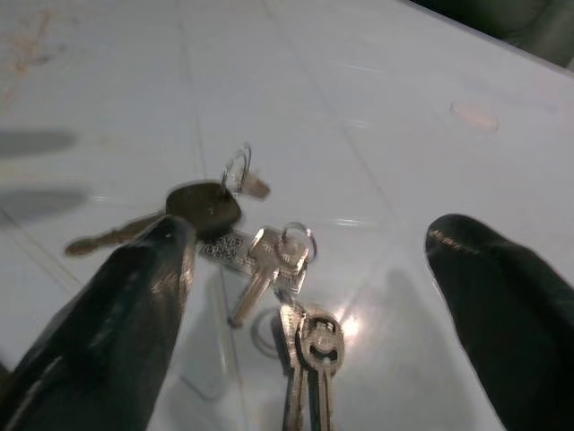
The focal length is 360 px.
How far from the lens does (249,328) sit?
0.140 metres

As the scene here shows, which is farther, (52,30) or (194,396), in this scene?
(52,30)

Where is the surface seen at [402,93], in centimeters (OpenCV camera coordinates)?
(11.6, -11.1, 35.4)

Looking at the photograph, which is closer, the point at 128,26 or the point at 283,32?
the point at 128,26

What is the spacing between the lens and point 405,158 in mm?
265

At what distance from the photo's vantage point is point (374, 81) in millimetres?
357

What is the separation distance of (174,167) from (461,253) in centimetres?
15.2

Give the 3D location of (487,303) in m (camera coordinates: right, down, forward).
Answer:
(0.043, 0.020, 0.076)

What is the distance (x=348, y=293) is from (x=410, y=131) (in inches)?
7.28

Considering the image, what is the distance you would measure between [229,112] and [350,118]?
0.324ft

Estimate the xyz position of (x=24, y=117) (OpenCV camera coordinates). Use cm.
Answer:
(-13.9, -4.8, 19.5)

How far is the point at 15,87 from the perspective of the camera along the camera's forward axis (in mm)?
211

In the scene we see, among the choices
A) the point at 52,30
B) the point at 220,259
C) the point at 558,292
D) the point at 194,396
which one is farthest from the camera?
the point at 52,30

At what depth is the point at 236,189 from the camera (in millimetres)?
193

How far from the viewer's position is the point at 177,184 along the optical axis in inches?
7.32

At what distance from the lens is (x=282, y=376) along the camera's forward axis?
5.12 inches

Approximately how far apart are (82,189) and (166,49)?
16.9 cm

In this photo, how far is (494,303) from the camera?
0.241ft

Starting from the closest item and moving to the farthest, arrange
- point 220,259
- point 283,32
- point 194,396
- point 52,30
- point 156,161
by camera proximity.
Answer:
point 194,396
point 220,259
point 156,161
point 52,30
point 283,32

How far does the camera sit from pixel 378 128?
0.288m

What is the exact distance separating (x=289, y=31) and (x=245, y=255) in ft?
1.038

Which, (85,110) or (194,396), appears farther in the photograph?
(85,110)

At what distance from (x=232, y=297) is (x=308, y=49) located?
30.3 cm
